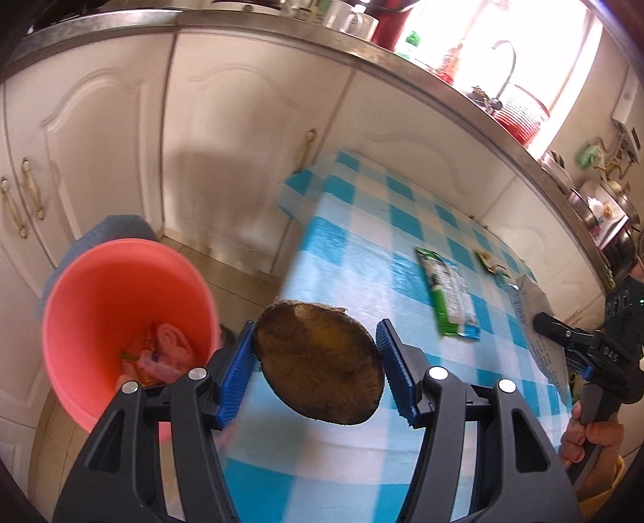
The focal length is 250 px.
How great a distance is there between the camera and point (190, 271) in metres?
0.247

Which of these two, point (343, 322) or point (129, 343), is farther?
point (129, 343)

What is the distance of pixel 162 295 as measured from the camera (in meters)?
0.300

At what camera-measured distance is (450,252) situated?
332 millimetres

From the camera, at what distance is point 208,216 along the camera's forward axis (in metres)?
0.669

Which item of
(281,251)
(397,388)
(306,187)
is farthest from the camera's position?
(281,251)

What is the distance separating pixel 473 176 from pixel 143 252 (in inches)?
23.52

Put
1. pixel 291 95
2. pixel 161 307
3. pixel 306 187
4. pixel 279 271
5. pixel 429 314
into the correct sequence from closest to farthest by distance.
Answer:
1. pixel 429 314
2. pixel 161 307
3. pixel 291 95
4. pixel 306 187
5. pixel 279 271

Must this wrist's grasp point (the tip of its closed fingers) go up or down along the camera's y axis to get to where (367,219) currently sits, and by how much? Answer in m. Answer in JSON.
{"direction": "up", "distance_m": 0.088}

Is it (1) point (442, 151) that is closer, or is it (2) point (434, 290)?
(2) point (434, 290)

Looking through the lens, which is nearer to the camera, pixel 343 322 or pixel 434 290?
pixel 343 322

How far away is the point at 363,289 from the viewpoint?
0.702 ft

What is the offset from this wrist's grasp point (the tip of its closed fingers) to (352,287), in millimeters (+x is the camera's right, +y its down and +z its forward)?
(30, -14, 81)

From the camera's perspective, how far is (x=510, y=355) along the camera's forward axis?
0.237 metres

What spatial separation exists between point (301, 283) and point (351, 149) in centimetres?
37.0

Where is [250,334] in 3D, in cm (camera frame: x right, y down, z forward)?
(-3.1, 3.2, 10.5)

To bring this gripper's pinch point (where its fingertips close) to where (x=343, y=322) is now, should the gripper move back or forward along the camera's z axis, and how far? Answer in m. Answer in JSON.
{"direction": "back", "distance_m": 0.029}

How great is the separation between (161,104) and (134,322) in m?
0.511

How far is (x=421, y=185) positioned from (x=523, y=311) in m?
0.378

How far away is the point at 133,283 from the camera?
266 mm

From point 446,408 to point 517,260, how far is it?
0.641 metres

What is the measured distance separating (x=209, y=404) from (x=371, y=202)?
316 millimetres

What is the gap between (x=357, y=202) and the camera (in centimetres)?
31.3

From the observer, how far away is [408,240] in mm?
301

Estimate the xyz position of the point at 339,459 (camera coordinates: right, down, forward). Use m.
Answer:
(0.012, 0.118, 0.114)

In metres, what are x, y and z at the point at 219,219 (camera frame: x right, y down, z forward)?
(-0.289, -0.128, 0.669)

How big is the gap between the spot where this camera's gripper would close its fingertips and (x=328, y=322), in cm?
3.1
